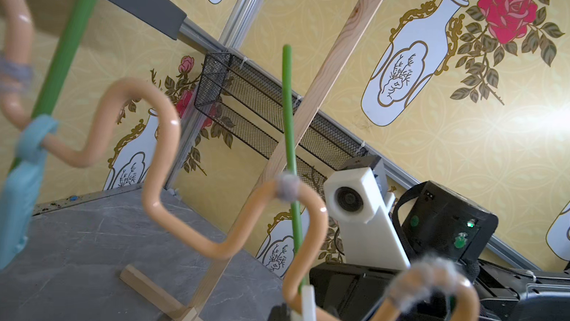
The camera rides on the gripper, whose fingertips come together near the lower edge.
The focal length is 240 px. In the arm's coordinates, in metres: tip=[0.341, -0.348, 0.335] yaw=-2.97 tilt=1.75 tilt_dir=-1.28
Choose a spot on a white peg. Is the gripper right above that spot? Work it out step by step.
White peg: at (308, 311)
Where the gripper would land: below the image
Offset right in the image: about -0.005 m
Offset up in the image: about -0.011 m, ignoring height (the point only appears above the landing spot because of the viewpoint)
Image right, in the arm's axes = (cos(yaw), sin(yaw)) = (cos(-2.97), sin(-2.97)) = (-0.985, -0.171)
Image up, in the arm's axes = (-sin(yaw), cos(yaw)) = (0.171, -0.985)
Move = offset right * image right + offset up * image up = -0.005 * (-0.985, -0.171) + (-0.011) * (0.171, -0.985) = (0.003, 0.012) m
New position = tip + move = (0.341, -0.348) + (0.003, 0.012) = (0.344, -0.336) m
Length of the move = sqrt(0.003^2 + 0.012^2) = 0.012 m
Lined up (within 0.02 m)? 0.012 < 0.02, so yes
